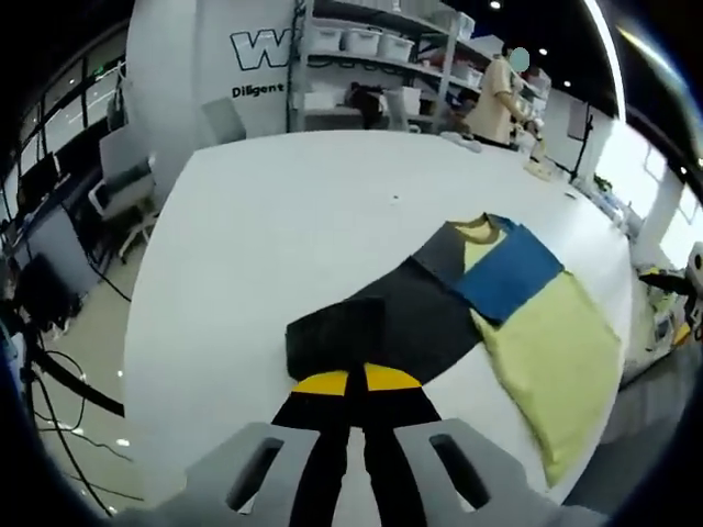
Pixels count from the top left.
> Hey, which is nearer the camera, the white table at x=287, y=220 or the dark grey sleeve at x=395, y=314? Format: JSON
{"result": "dark grey sleeve"}
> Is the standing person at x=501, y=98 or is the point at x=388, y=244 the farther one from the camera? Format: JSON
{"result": "standing person at x=501, y=98"}
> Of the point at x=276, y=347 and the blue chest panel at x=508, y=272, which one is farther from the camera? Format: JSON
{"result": "blue chest panel at x=508, y=272"}
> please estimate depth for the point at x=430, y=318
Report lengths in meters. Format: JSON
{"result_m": 0.249}
